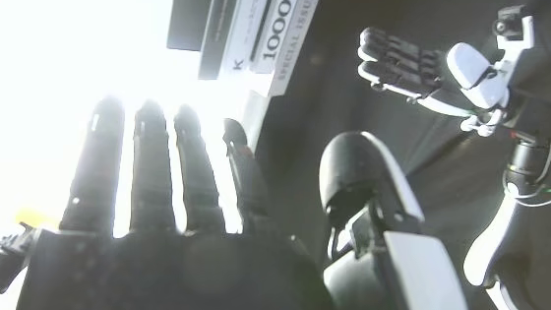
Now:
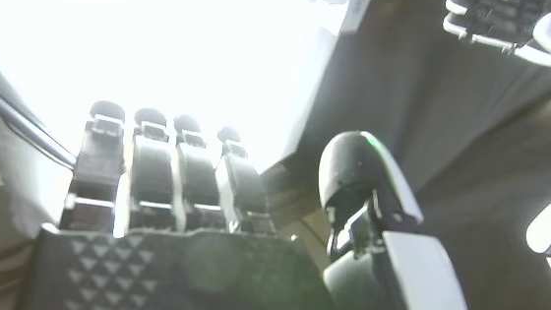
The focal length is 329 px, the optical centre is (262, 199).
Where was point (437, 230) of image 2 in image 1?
hidden
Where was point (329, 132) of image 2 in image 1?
[271, 179]
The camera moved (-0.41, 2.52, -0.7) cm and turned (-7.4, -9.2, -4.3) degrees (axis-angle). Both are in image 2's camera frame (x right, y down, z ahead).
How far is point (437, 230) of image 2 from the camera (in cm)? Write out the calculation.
Same point in image 1: hidden, so can't triangulate
Depth by eye ≈ 119.2 cm
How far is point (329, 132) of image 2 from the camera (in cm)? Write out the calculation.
Same point in image 1: (271, 179)
Lens distortion: small
With the camera's turn undone = (271, 179) rotated by (7.4, 9.2, 4.3) degrees = (328, 138)
Disparity in y = 138 − 132 = 6 px, too small to triangulate
Depth by eye ≈ 123.3 cm
